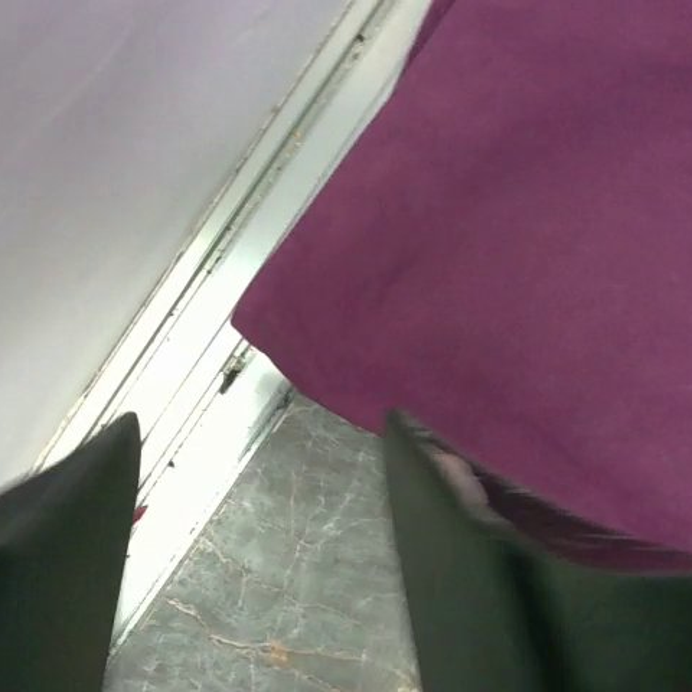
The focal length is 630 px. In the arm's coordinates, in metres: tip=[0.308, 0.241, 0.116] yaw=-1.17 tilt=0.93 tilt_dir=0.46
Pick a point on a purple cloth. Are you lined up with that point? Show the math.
Purple cloth: pixel (567, 273)
Where the gripper would land if lowered straight down: (285, 405)
Gap right in the picture: about 0.109 m
Gap up in the picture: about 0.050 m
Picture right, in the arm's axes = (cos(yaw), sin(yaw)) = (cos(-1.17), sin(-1.17)) = (0.390, -0.921)
Picture up, in the arm's axes = (-sin(yaw), cos(yaw)) = (0.921, 0.390)
Move = gap right * picture right + gap up * picture up = 0.109 * (0.390, -0.921) + 0.050 * (0.921, 0.390) = (0.089, -0.081) m
New position = tip + move = (0.308, 0.241) + (0.089, -0.081) = (0.397, 0.160) m
Length of the move = sqrt(0.089^2 + (-0.081)^2) = 0.120 m
Lined up (within 0.02 m)? 0.120 >= 0.02, so no
